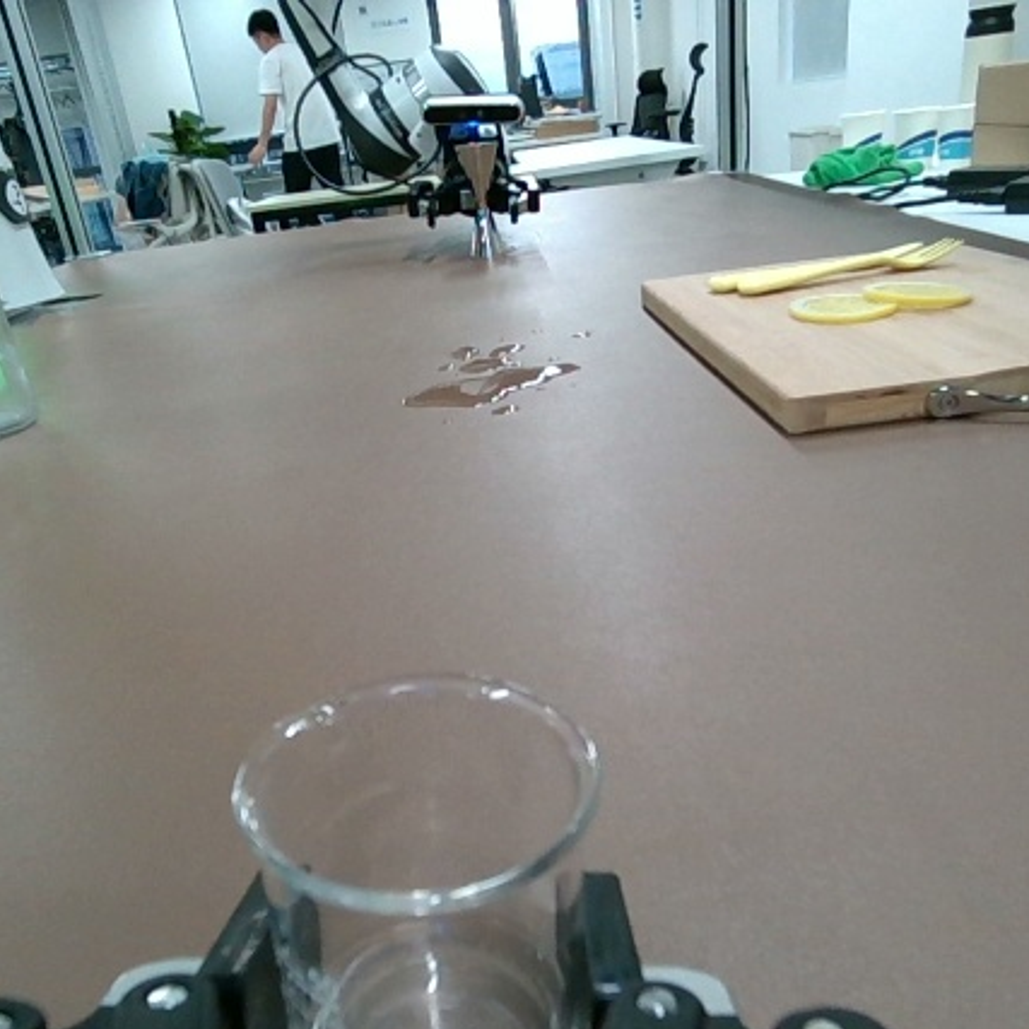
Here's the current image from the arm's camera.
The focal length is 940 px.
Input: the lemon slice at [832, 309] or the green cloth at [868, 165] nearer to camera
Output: The lemon slice
